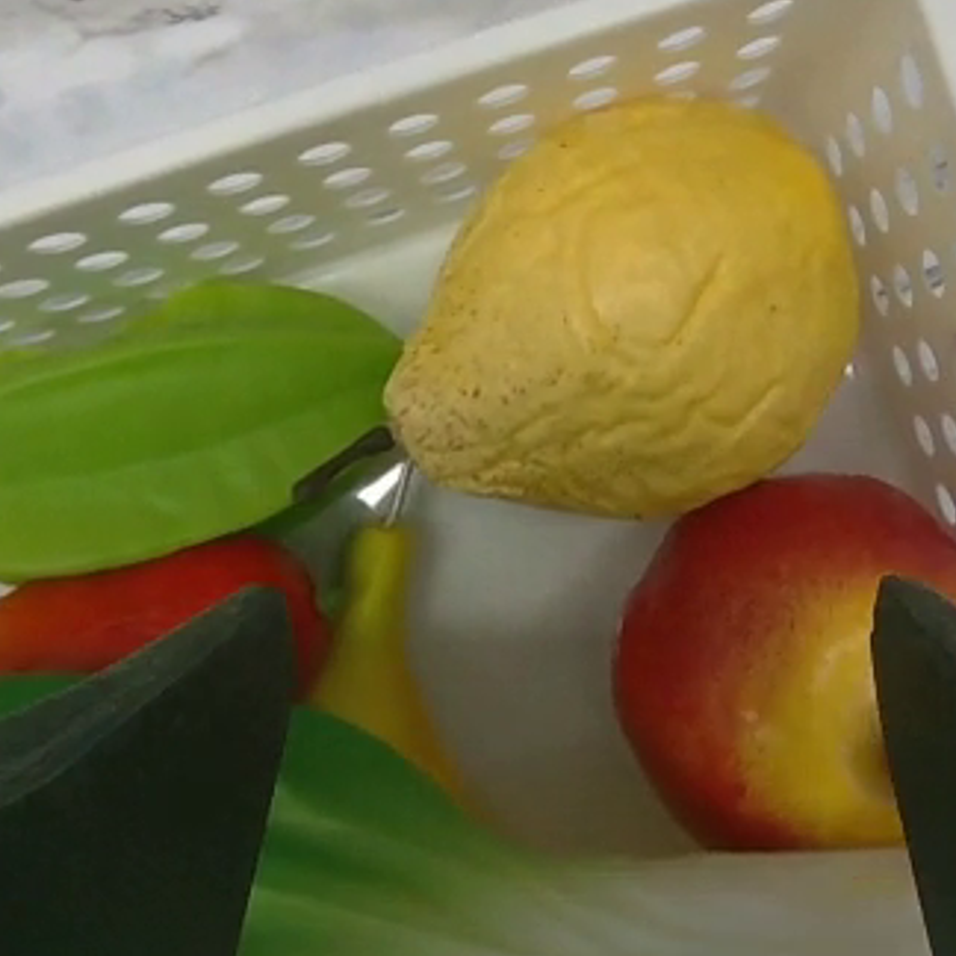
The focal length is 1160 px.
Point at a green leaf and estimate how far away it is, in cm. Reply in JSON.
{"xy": [128, 449], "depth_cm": 20.2}
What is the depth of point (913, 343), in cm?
22.1
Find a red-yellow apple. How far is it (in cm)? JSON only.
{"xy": [745, 644], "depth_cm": 18.8}
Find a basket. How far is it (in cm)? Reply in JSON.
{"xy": [857, 30], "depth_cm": 19.2}
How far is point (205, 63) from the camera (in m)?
0.252
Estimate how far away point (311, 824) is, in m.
0.169
